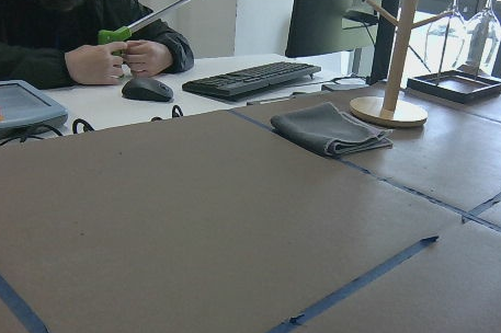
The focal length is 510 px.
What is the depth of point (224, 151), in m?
0.61
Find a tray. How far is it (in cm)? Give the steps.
Position in the image: (455, 85)
Opposite edges: (413, 77), (495, 94)
Size in pixels = √((495 - 413)² + (94 - 77)²) = 84 px
Physical size ≈ 17.2 cm
Distance = focal length × physical size / size in pixels = 510 × 17.2 / 84 = 104.4 cm
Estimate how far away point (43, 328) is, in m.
0.31
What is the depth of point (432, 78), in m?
1.07
